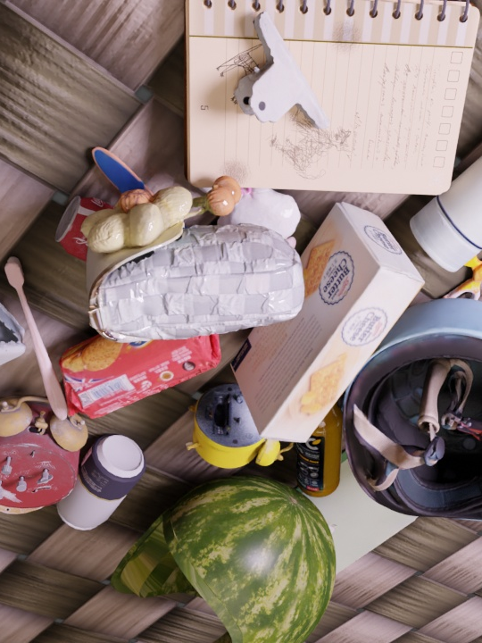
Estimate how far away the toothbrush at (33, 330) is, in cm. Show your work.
Edges: (9, 258), (63, 420)
Physical size parallel to the image plane: about 16.4 cm
Apparent size = sqrt((63 - 9)^2 + (420 - 258)^2) = 171 px
Focal length: about 820 px
Depth = focal length * physical size / apparent size = 820 * 16.4 / 171 = 78.6 cm
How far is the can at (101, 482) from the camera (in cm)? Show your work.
Edges: (133, 440), (66, 525)
Physical size parallel to the image plane: about 12.4 cm
Apparent size = sqrt((133 - 66)^2 + (525 - 440)^2) = 108 px
Depth = focal length * physical size / apparent size = 820 * 12.4 / 108 = 94.1 cm
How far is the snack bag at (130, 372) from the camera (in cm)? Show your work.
Edges: (65, 400), (218, 336)
Physical size parallel to the image plane: about 16.2 cm
Apparent size = sqrt((218 - 65)^2 + (400 - 336)^2) = 166 px
Depth = focal length * physical size / apparent size = 820 * 16.2 / 166 = 80.0 cm
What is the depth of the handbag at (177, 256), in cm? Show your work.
Edges: (87, 266), (302, 266)
Physical size parallel to the image plane: about 17.3 cm
Apparent size = 302 - 87 = 215 px
Depth = focal length * physical size / apparent size = 820 * 17.3 / 215 = 66.0 cm
